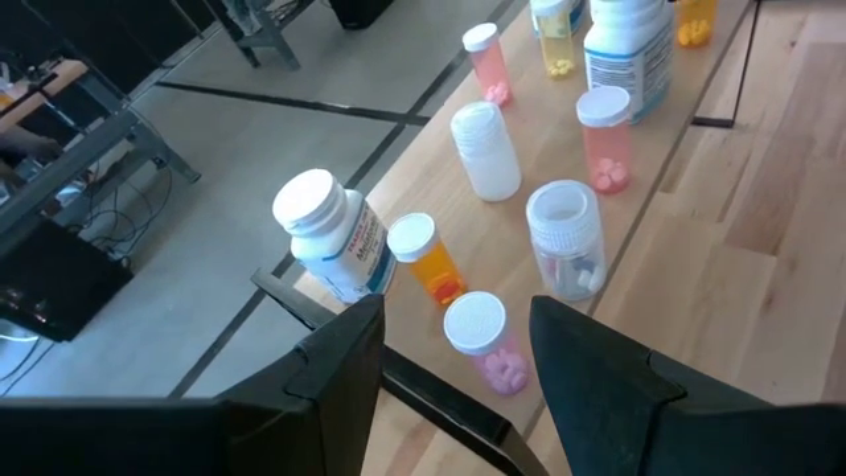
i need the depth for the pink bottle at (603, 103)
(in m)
0.229

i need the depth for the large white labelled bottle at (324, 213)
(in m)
0.230

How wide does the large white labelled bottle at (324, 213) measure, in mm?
52

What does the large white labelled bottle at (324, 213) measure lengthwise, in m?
0.089

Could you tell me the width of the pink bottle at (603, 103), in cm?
2.4

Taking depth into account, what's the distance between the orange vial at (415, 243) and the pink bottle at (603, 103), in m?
0.126

